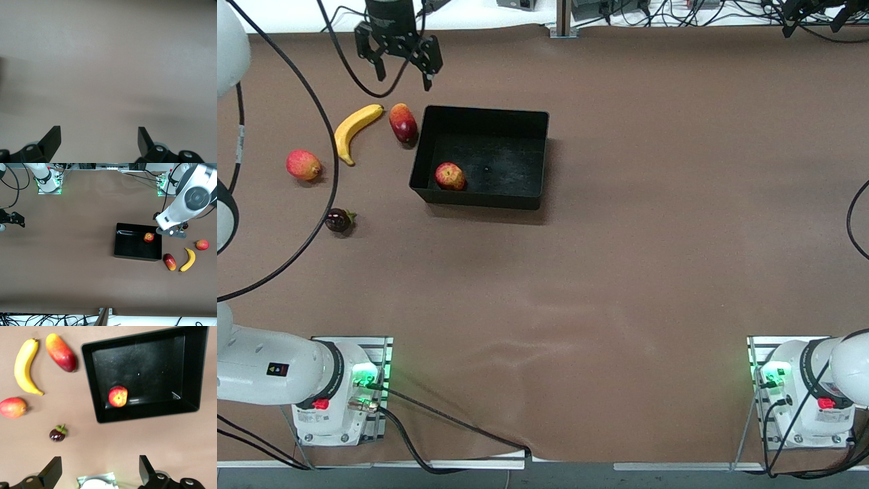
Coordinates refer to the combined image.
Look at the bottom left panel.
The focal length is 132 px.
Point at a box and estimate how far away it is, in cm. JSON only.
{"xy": [145, 367], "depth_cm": 45.0}
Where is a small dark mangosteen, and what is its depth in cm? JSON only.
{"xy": [57, 434], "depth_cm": 51.8}
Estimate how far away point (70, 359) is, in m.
0.403
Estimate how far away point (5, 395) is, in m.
0.510
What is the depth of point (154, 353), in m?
0.432
